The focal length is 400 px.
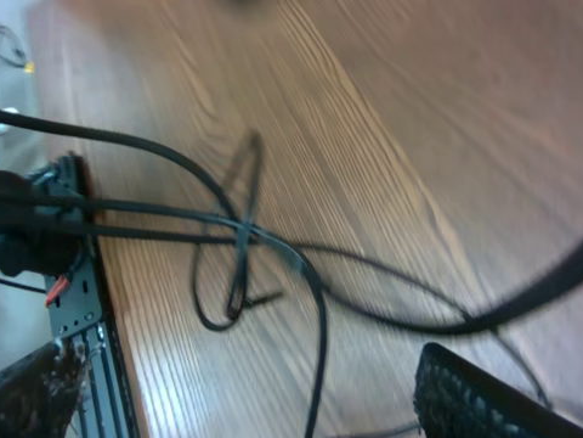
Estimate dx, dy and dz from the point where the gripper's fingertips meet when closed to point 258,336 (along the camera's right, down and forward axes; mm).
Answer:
(-25, 84, 302)

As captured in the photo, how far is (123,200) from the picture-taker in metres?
0.490

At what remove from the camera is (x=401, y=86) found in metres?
0.447

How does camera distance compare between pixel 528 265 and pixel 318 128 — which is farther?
pixel 318 128

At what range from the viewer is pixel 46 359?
7.5 centimetres

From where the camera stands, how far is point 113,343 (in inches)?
16.52

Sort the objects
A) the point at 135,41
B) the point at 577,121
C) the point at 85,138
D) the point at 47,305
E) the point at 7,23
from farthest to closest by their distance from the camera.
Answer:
the point at 7,23 → the point at 135,41 → the point at 85,138 → the point at 47,305 → the point at 577,121

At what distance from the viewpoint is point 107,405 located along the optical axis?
0.388 m

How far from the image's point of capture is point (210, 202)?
0.459 meters

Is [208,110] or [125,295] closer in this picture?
[125,295]

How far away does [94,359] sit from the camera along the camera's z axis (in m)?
0.409

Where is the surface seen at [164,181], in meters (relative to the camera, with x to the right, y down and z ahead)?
(-0.161, -0.047, 0.485)

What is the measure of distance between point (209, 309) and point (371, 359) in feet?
0.560

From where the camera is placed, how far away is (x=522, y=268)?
361mm

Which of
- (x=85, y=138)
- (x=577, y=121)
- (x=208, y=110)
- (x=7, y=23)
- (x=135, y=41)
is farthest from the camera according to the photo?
(x=7, y=23)

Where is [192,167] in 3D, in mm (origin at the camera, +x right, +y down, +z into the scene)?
(-124, -64, 482)

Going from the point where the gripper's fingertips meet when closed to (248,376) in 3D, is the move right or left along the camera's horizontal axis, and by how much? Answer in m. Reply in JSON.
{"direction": "left", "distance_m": 0.034}

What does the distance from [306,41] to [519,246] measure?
1.100ft

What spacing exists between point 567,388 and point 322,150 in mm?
300

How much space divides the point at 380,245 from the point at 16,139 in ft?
6.958

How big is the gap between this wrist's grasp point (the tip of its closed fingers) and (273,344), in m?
0.308

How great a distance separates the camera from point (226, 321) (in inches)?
16.08

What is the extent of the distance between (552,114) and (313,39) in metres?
0.273

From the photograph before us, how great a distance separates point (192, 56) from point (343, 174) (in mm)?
289

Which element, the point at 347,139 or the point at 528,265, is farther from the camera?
the point at 347,139

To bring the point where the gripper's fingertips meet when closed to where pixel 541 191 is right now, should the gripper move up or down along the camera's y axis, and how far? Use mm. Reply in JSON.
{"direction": "up", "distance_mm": 59}

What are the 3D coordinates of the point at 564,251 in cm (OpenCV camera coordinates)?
(23.2, 2.7, 35.8)
